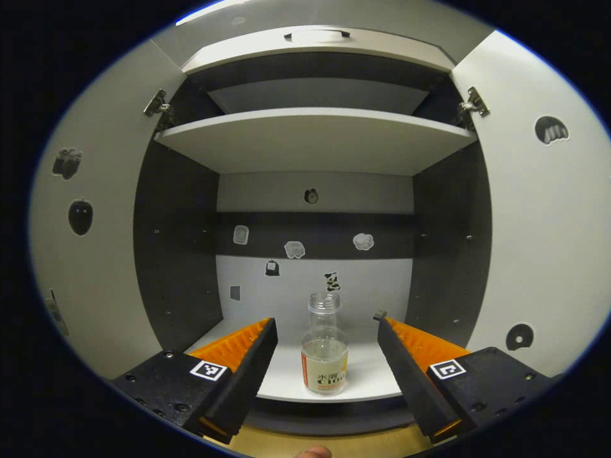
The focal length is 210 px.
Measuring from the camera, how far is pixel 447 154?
269 mm

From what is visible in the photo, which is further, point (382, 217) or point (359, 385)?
point (382, 217)

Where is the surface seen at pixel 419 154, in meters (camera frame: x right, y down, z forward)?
(0.201, -0.154, 0.301)

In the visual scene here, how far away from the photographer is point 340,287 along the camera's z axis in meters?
0.447

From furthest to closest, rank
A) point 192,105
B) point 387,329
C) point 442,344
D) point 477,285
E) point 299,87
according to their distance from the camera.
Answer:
1. point 299,87
2. point 192,105
3. point 477,285
4. point 387,329
5. point 442,344

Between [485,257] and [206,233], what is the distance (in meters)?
0.525

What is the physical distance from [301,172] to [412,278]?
0.393 meters

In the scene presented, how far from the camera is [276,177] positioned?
46.5 cm

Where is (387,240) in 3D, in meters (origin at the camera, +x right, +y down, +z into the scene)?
(0.188, 0.029, 0.438)

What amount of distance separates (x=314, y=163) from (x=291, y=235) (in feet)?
0.606

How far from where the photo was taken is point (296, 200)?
46.0 centimetres

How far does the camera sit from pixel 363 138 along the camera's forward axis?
27.5 cm

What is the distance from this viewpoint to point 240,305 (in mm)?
469

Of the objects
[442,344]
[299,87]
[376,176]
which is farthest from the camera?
[376,176]

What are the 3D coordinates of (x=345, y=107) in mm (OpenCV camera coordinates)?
(89, -341, 411)

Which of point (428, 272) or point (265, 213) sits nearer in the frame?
point (428, 272)

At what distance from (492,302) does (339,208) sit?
0.367 m

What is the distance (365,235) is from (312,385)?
35.8 centimetres

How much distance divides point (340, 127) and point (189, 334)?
1.621 feet

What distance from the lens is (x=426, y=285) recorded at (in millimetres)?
355

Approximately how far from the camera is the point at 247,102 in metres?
0.387

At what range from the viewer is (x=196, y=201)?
0.384m

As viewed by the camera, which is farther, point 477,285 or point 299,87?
point 299,87
